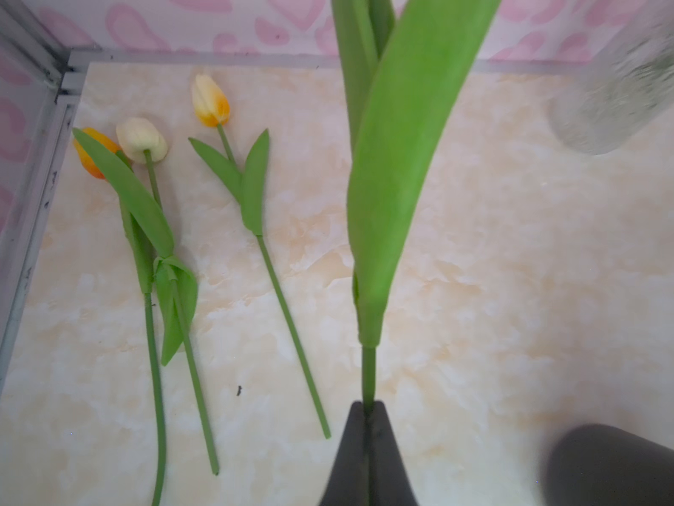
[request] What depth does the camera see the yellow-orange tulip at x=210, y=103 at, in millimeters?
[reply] 275 mm
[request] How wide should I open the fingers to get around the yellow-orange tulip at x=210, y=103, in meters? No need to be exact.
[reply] 0.03 m
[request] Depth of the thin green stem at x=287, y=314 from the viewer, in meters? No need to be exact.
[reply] 0.25 m
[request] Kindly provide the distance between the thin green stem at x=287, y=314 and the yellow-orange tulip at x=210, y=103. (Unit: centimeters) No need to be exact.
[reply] 20 cm
